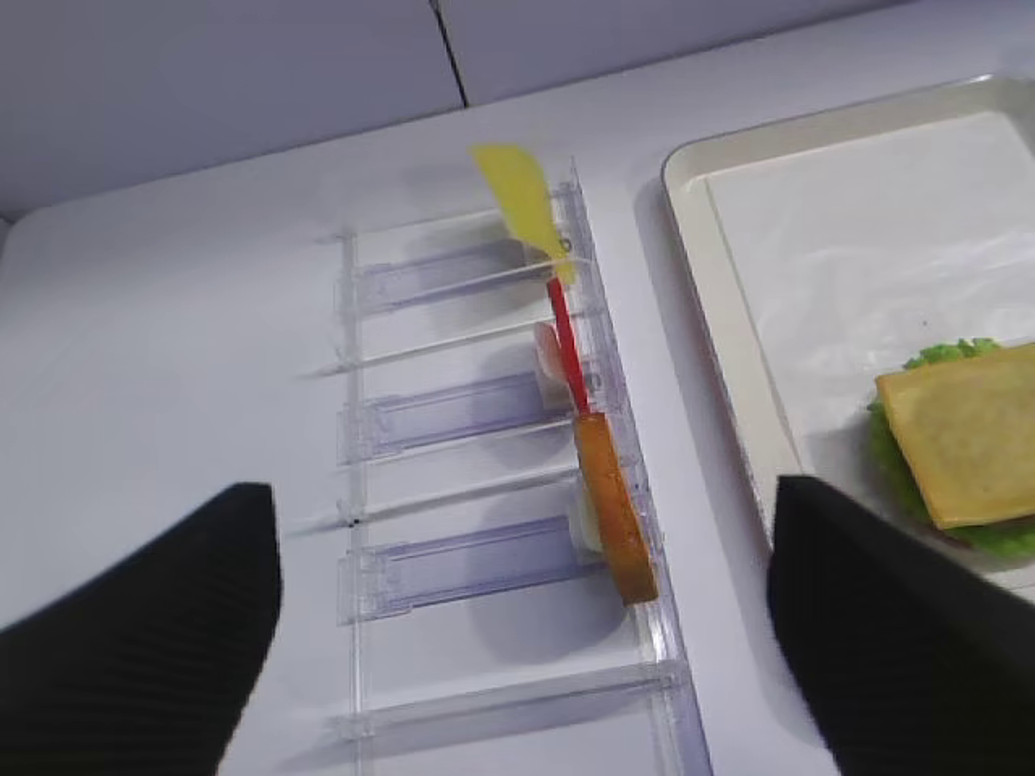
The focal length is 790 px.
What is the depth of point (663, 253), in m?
0.535
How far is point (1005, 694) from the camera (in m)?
0.066
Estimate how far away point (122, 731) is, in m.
0.077
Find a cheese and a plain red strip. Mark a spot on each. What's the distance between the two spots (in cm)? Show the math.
Cheese: pixel (961, 416), depth ≈ 39.7 cm
Plain red strip: pixel (566, 335), depth ≈ 44.7 cm
Gap in the image plane ≈ 19.7 cm
Depth gap = 44.7 − 39.7 = 5.0 cm
Distance = √(gap in the image plane² + depth gap²) = √(19.7² + 5.0²) = 20.3 cm
